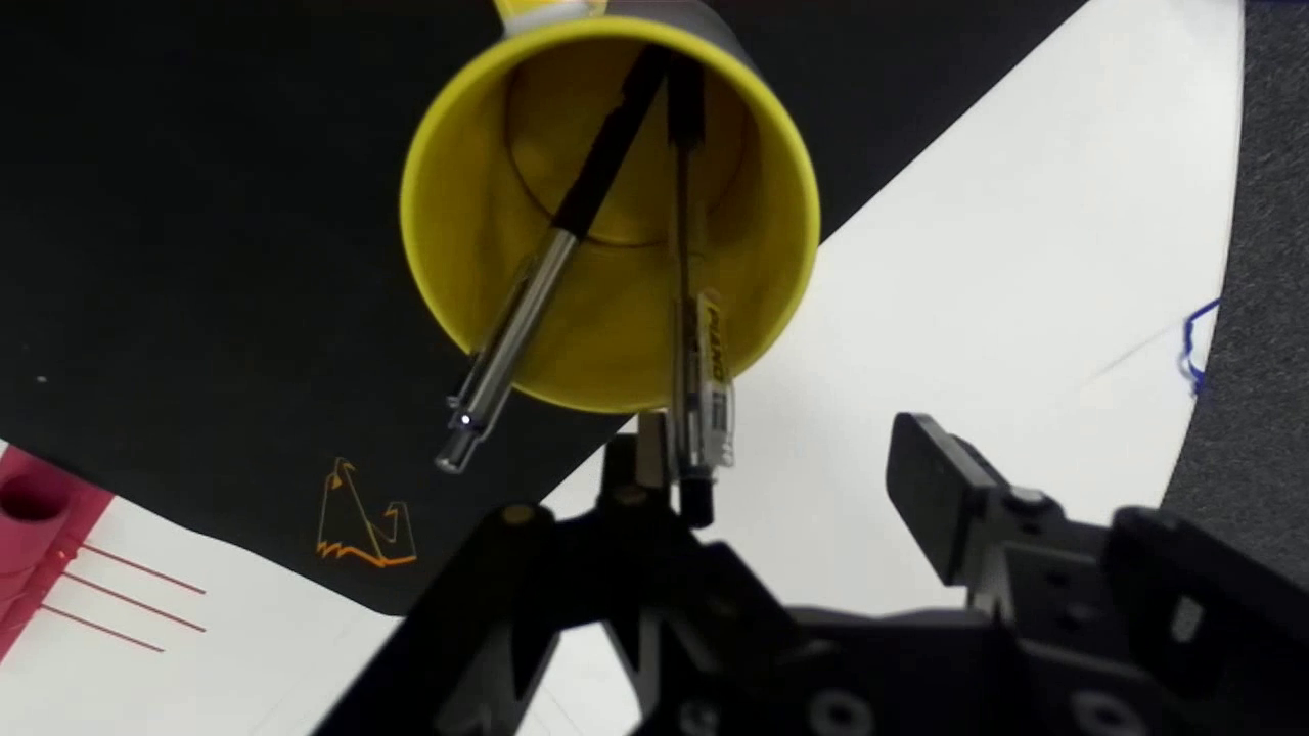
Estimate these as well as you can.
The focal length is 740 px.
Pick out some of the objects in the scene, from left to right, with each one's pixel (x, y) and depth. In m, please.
- red plastic object: [47, 512], 0.320 m
- black mat: [213, 316], 0.278 m
- yellow mug: [489, 165], 0.207 m
- black mat: [1242, 472], 1.340 m

